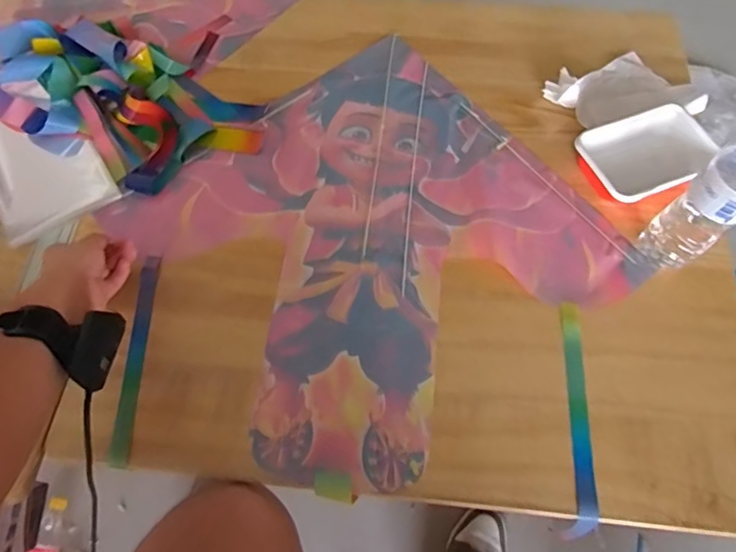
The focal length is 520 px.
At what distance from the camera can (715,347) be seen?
1.981 ft

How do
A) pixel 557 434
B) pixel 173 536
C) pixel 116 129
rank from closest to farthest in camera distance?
pixel 173 536, pixel 557 434, pixel 116 129

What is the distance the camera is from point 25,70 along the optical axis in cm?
75.2

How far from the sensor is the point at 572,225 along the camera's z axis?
2.227 ft

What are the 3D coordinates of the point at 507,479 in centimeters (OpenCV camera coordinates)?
(14.4, 20.9, 53.9)

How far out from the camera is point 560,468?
54.3 cm

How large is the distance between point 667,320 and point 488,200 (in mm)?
255

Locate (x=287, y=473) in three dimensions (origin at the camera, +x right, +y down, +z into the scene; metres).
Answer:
(-0.085, 0.206, 0.546)

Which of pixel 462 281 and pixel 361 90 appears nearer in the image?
pixel 462 281

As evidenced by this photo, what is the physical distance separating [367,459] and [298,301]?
0.658 feet

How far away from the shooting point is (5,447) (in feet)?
1.277

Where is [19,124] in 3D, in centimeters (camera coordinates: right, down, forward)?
(-49.4, -21.5, 73.3)

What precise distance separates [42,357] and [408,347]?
36.3 centimetres

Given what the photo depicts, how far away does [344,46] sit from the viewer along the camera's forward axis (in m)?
0.817

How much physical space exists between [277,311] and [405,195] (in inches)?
9.06

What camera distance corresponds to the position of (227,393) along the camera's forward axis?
58.0 centimetres

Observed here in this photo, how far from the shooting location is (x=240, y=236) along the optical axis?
671mm

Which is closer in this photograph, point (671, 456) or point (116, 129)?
point (671, 456)

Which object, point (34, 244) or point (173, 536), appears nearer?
point (173, 536)

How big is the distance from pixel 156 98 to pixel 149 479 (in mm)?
700

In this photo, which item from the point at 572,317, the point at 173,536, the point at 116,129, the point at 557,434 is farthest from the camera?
the point at 116,129

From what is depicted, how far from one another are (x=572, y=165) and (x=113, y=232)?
0.625 metres

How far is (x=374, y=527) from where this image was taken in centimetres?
99.4
